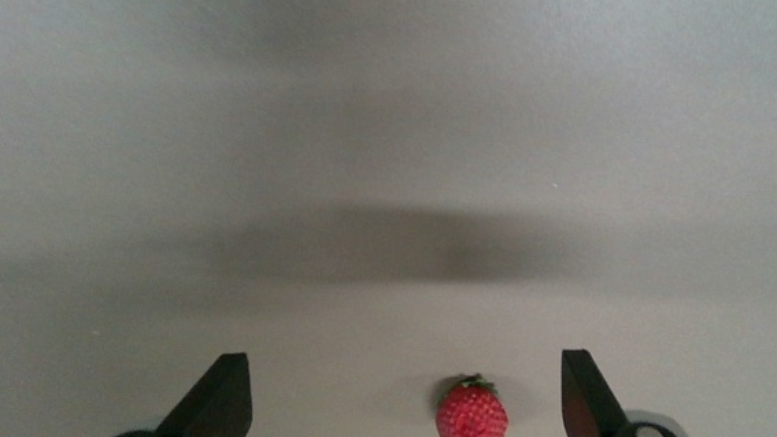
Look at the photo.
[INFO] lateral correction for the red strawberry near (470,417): Right.
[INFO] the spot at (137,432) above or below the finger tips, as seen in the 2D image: Below.
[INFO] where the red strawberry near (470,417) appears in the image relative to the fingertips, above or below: Below.
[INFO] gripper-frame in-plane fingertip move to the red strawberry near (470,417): 2.4 centimeters right / 5.4 centimeters down.
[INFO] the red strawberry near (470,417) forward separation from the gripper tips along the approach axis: 5.8 centimeters.
